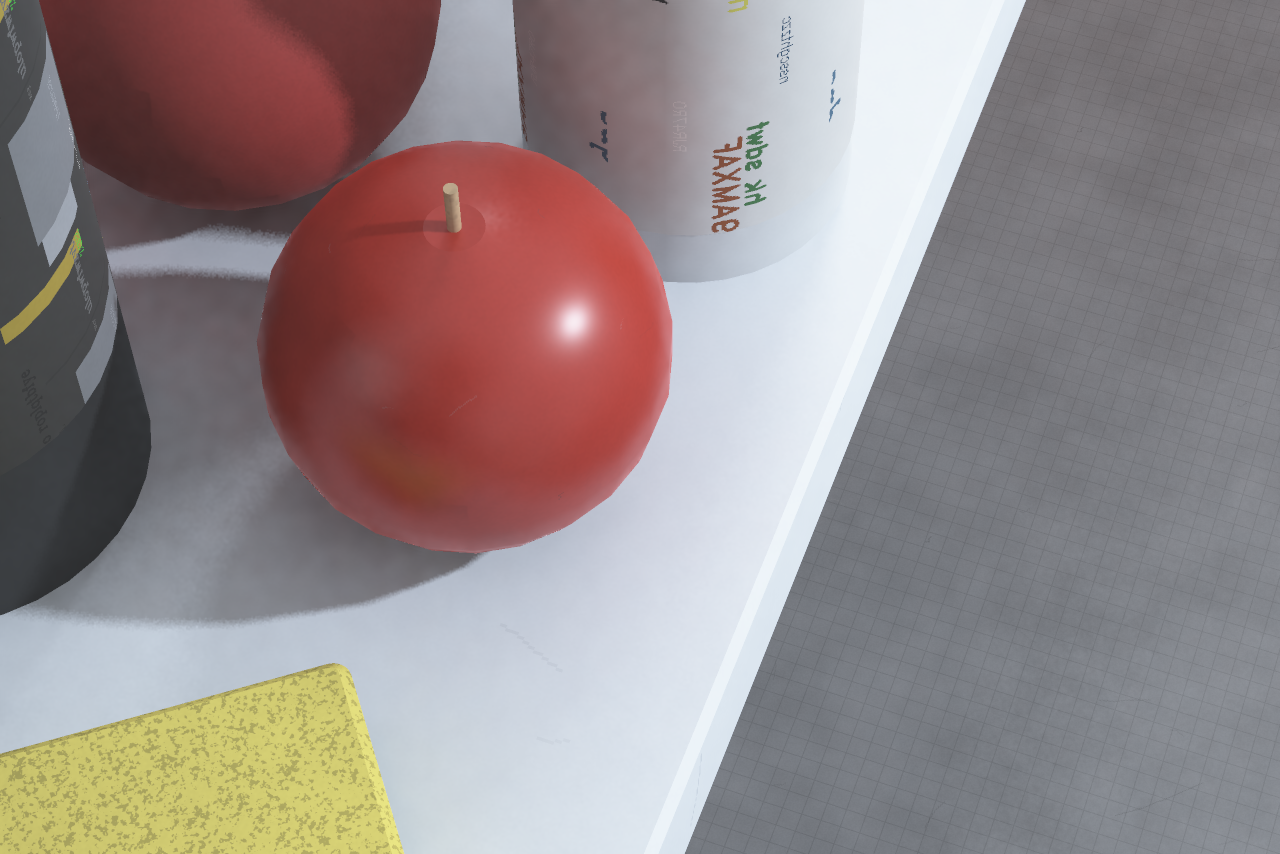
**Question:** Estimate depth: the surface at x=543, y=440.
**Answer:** That's 1.6 ft.

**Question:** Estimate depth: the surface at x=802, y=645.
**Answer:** That's 4.8 ft.

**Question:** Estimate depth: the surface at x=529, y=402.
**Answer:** That's 1.5 ft.

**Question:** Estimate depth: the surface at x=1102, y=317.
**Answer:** That's 5.2 ft.

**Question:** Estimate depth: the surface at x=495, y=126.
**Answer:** That's 1.9 ft.

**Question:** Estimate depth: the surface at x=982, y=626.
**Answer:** That's 4.8 ft.

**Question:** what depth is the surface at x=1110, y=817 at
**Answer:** I'd say 4.6 ft.

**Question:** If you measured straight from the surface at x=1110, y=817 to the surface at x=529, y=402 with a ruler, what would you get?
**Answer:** roughly 3.2 ft

